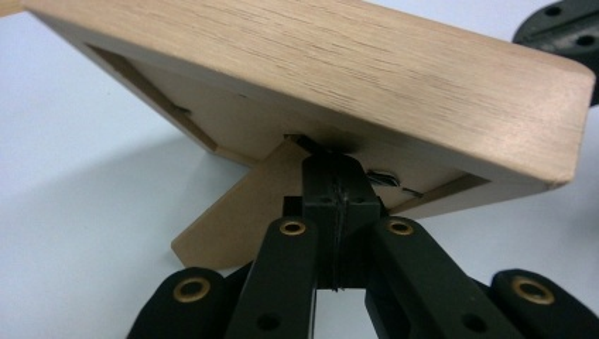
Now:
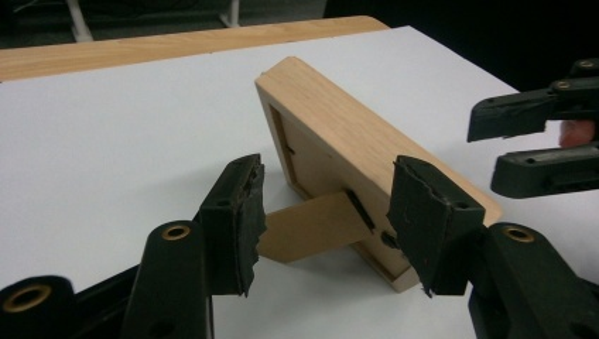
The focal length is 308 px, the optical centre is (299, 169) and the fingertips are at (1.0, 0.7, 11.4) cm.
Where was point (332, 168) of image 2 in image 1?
[257, 112]
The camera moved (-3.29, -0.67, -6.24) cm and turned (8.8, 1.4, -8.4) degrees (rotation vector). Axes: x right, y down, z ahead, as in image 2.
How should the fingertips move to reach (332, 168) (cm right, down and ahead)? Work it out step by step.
Match in image 1: (257, 112)
Lens distortion: small
With the camera's turn undone = (257, 112) rotated by (-8.8, -1.4, 8.4) degrees = (255, 154)
Parallax in x = 255 - 332 = -77 px
Pixels from centre = 255 - 299 = -44 px
Depth = (focal length * move right - pixels from centre * move ahead) / parallax = (308 * (-3.29) - (-44) * (-6.24)) / (-77) = (-1013.32 - 274.56) / (-77) = -1287.88 / (-77) = 16.7 cm
Right of the camera = (x - centre x) * depth / focal length = (332 - 299) * 16.7 / 308 = 1.8 cm
Down from the camera = (y - centre y) * depth / focal length = (168 - 169) * 16.7 / 308 = -0.1 cm
Offset = (right, down, depth) - fingertips = (1.8, -0.1, 16.7) - (1.0, 0.7, 11.4) = (0.8, -0.8, 5.3) cm
Would the fingertips close on that exact spot? no
